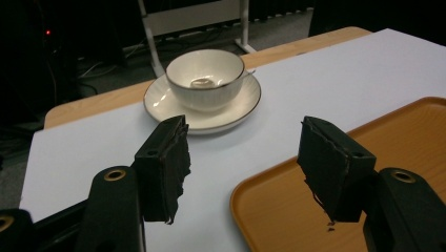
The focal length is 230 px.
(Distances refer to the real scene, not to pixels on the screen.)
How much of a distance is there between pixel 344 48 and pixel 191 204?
0.478 meters

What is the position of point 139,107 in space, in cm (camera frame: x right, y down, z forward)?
(-14.2, -3.2, 38.7)

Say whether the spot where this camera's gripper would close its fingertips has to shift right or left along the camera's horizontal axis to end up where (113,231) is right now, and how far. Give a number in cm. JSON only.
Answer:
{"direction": "left", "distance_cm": 3.4}

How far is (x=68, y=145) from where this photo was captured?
0.328 meters

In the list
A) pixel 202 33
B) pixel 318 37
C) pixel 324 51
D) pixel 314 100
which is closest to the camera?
pixel 314 100

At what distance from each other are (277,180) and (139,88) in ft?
1.116

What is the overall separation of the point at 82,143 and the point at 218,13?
163.1 centimetres

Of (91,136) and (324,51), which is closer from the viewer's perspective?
(91,136)

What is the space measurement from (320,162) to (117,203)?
71 mm

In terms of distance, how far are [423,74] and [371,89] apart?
0.400 feet

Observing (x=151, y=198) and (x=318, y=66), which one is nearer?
(x=151, y=198)

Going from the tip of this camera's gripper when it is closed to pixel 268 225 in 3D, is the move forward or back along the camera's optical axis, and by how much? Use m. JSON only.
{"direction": "forward", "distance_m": 0.115}

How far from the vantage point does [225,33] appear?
215.2 cm

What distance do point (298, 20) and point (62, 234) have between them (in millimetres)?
2660

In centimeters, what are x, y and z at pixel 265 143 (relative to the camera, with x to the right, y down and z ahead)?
(5.8, 2.4, 31.5)

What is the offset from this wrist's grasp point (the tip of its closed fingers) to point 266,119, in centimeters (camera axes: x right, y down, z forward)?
(5.7, -1.8, 23.7)

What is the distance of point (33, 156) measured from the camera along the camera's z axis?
31.7 cm

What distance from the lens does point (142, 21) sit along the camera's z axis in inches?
59.74

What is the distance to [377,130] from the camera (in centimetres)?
31.6

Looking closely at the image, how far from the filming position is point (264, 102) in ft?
1.252

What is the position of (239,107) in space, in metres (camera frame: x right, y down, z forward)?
(0.025, -0.029, 0.358)

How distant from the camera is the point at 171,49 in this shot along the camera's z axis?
1952mm

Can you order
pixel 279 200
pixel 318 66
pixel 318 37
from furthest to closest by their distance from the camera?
1. pixel 318 37
2. pixel 318 66
3. pixel 279 200

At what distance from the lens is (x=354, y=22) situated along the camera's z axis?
46.73 inches

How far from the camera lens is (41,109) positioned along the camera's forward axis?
4.037 feet

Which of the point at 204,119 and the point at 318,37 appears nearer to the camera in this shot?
the point at 204,119

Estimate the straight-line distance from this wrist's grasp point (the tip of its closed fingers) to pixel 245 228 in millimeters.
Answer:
148
